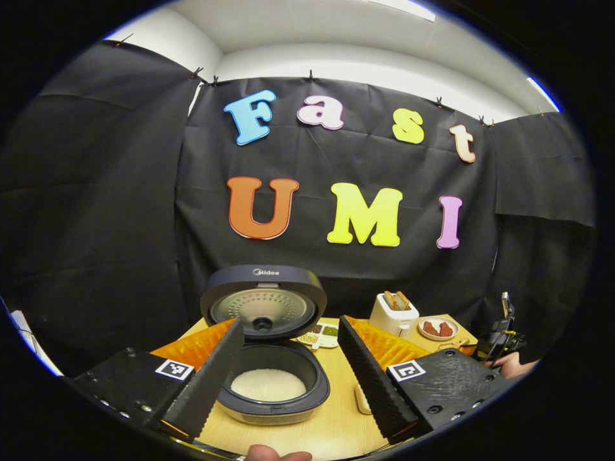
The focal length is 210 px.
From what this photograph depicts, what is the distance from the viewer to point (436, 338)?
21.86 inches

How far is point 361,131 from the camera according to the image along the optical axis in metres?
0.821

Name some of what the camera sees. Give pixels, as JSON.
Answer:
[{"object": "rice cooker", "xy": [274, 400]}]

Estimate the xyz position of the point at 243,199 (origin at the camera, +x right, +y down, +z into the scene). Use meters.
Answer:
(-0.270, -0.149, 0.821)

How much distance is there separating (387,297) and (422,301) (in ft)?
1.240

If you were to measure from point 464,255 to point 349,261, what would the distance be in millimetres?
614

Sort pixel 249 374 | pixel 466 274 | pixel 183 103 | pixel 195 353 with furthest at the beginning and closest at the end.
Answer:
pixel 466 274
pixel 183 103
pixel 249 374
pixel 195 353

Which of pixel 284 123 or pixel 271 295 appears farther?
pixel 284 123

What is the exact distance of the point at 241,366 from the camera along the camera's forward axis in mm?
354

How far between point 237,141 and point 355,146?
0.527 meters

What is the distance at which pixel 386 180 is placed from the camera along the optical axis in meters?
0.851

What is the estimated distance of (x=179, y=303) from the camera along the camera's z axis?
797 millimetres

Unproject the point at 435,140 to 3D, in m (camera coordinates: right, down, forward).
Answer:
(0.676, -0.533, 0.820)

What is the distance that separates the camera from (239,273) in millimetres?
266

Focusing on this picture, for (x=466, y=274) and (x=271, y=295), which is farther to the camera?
(x=466, y=274)

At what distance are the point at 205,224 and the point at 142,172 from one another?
0.382 meters

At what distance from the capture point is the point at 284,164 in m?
0.832

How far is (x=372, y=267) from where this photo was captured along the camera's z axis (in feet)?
2.842
